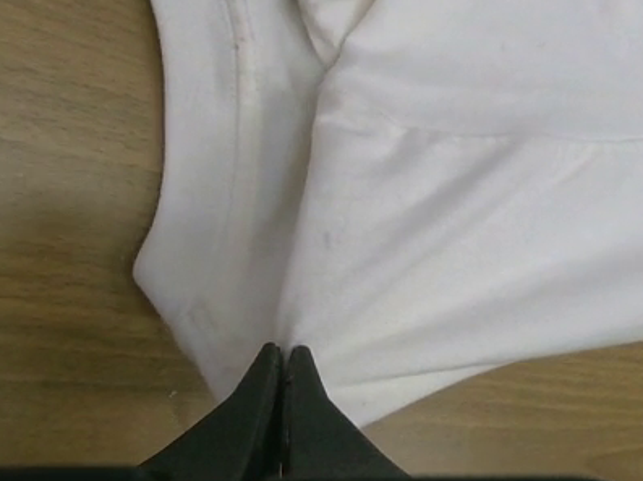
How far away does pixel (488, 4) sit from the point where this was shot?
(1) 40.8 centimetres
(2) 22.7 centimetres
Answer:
(2)
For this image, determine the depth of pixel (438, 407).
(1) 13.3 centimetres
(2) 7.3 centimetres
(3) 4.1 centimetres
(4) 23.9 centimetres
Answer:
(4)
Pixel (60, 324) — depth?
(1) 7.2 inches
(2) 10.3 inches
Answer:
(1)
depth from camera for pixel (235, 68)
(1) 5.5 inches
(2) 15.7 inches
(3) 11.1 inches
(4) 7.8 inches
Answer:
(4)
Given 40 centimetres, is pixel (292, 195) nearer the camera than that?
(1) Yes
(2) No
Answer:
(1)
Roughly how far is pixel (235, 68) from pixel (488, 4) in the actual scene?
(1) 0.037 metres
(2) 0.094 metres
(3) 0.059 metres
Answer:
(2)
